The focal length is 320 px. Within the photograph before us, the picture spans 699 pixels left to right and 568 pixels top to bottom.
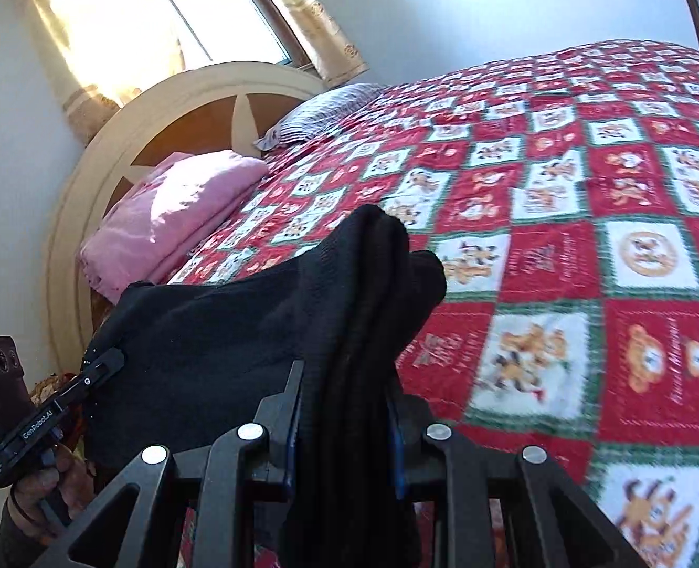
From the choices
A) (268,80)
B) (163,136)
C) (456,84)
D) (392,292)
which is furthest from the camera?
(268,80)

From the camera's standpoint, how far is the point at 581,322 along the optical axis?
171 mm

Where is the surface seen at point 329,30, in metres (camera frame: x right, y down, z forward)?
(-0.103, -1.448, 1.423)

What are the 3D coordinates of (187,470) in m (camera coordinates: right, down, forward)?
(-0.040, 0.046, 0.063)

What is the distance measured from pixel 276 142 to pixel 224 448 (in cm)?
137.0

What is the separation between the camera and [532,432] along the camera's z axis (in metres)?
0.14

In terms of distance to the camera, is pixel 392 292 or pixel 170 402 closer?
pixel 392 292

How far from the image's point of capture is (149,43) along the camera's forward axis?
0.88 m

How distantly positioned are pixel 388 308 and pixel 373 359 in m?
0.02

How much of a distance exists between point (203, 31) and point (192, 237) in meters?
1.28

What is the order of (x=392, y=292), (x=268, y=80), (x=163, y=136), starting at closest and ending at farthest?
(x=392, y=292), (x=163, y=136), (x=268, y=80)

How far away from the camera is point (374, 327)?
0.367 ft

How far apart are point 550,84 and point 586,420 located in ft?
2.40

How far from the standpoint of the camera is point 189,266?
64.1cm

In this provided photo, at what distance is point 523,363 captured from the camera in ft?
0.59

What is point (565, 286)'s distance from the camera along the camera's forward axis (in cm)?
19.9

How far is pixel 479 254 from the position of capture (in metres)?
0.27

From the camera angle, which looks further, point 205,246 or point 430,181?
point 205,246

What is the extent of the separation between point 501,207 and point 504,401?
217 millimetres

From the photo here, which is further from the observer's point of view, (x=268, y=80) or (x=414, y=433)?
(x=268, y=80)

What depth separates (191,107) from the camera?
1.05m

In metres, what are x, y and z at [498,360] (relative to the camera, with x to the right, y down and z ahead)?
(0.097, 0.049, 0.190)

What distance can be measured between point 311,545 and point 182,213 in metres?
0.79
